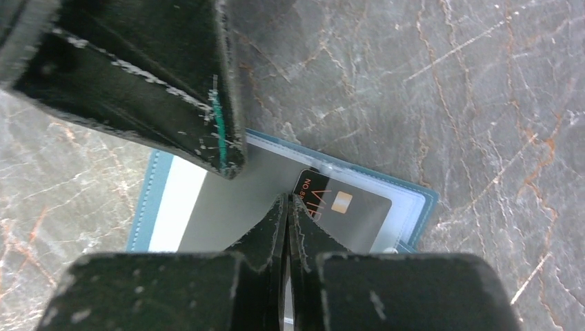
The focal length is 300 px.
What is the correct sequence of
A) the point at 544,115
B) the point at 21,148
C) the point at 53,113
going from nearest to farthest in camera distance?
1. the point at 53,113
2. the point at 21,148
3. the point at 544,115

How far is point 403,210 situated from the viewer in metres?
0.175

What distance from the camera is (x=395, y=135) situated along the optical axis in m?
0.166

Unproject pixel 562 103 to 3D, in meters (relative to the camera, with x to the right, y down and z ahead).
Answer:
(0.161, -0.038, 0.175)

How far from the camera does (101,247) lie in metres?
0.158

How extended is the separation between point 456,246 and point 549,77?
11.3 centimetres

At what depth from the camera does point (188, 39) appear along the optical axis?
8.9 cm

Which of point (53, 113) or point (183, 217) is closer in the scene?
point (53, 113)

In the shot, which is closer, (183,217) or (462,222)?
(183,217)

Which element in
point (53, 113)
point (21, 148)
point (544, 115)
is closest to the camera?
point (53, 113)

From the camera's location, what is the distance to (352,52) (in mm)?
151

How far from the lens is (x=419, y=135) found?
16.8 centimetres

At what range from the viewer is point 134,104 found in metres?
0.097

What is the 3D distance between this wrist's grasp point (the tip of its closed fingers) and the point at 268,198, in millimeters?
18

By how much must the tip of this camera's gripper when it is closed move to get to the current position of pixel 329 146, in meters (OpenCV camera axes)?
(0.022, -0.028, 0.012)

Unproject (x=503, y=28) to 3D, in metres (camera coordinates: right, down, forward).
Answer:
(0.114, -0.074, 0.158)

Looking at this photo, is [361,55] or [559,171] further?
[559,171]

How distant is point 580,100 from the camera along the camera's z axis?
176 millimetres

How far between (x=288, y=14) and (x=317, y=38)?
1.8cm

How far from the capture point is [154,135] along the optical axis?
105 millimetres

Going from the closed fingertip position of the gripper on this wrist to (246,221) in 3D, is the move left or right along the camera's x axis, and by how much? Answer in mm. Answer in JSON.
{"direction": "left", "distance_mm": 23}

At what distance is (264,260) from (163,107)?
6.3 centimetres

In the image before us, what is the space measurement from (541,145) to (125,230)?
0.809 ft

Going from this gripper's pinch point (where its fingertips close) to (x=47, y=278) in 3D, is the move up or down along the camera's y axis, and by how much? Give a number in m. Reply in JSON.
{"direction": "down", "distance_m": 0.044}

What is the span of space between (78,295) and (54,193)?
0.497ft

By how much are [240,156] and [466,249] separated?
0.536 feet

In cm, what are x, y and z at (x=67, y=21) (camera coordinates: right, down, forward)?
(-5.5, -3.6, 7.3)
